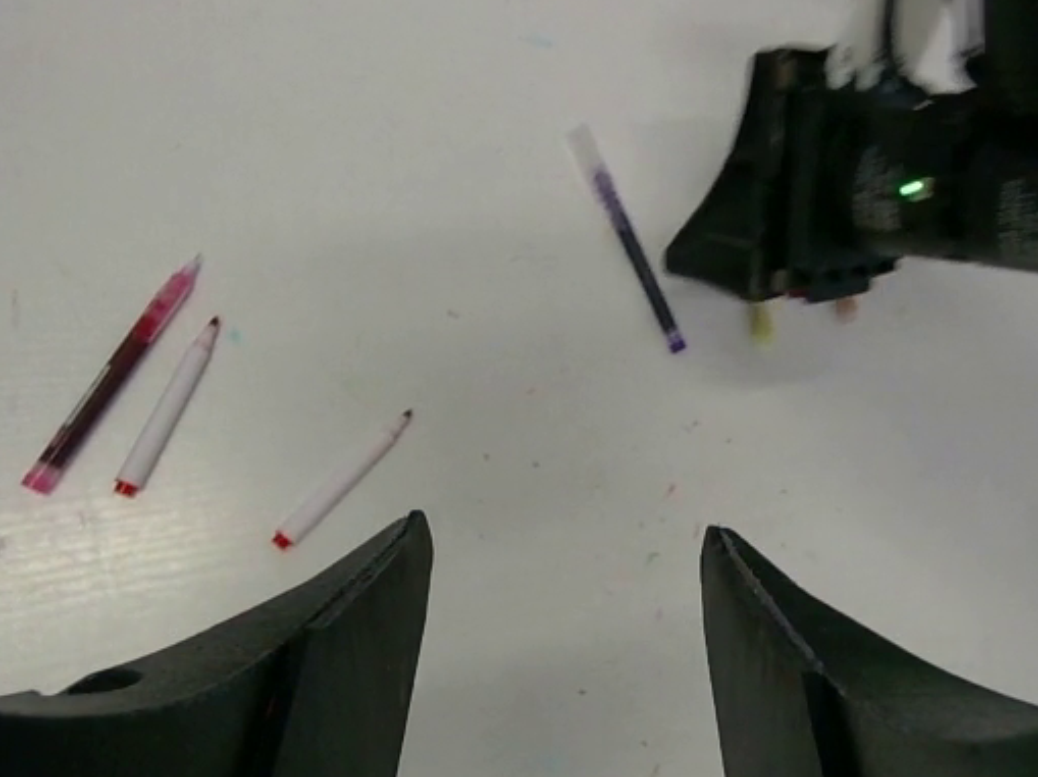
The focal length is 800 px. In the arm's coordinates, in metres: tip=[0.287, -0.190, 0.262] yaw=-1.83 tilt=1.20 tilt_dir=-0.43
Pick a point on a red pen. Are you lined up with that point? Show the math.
Red pen: pixel (41, 480)
Spot straight below the gripper: (369, 617)
Error right in the picture ≈ -0.137 m
Error up in the picture ≈ 0.049 m
Picture right, in the arm's axes = (cos(yaw), sin(yaw)) = (cos(-1.83), sin(-1.83)) = (-0.256, -0.967)
Picture up, in the arm's axes = (-sin(yaw), cos(yaw)) = (0.967, -0.256)
Move = error right × picture right + error up × picture up = -0.137 × (-0.256, -0.967) + 0.049 × (0.967, -0.256) = (0.082, 0.120) m
Target = tip + move = (0.287, -0.190) + (0.082, 0.120) = (0.369, -0.070) m
Length of the move = √(0.082² + 0.120²) = 0.145 m
Lined up (within 0.02 m)? 0.145 ≥ 0.02, so no
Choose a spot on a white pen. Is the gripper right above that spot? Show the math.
White pen: pixel (141, 459)
Spot straight below the gripper: (369, 617)
Error right in the picture ≈ -0.102 m
Error up in the picture ≈ 0.061 m
Picture right, in the arm's axes = (cos(yaw), sin(yaw)) = (cos(-1.83), sin(-1.83)) = (-0.256, -0.967)
Picture up, in the arm's axes = (-sin(yaw), cos(yaw)) = (0.967, -0.256)
Move = error right × picture right + error up × picture up = -0.102 × (-0.256, -0.967) + 0.061 × (0.967, -0.256) = (0.085, 0.083) m
Target = tip + move = (0.287, -0.190) + (0.085, 0.083) = (0.372, -0.107) m
Length of the move = √(0.085² + 0.083²) = 0.119 m
Lined up (within 0.02 m)? 0.119 ≥ 0.02, so no
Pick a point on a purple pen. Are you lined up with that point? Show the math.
Purple pen: pixel (582, 139)
Spot straight below the gripper: (369, 617)
Error right in the picture ≈ 0.092 m
Error up in the picture ≈ 0.275 m
Picture right, in the arm's axes = (cos(yaw), sin(yaw)) = (cos(-1.83), sin(-1.83)) = (-0.256, -0.967)
Picture up, in the arm's axes = (-sin(yaw), cos(yaw)) = (0.967, -0.256)
Move = error right × picture right + error up × picture up = 0.092 × (-0.256, -0.967) + 0.275 × (0.967, -0.256) = (0.242, -0.159) m
Target = tip + move = (0.287, -0.190) + (0.242, -0.159) = (0.529, -0.349) m
Length of the move = √(0.242² + (-0.159)²) = 0.290 m
Lined up (within 0.02 m)? 0.290 ≥ 0.02, so no
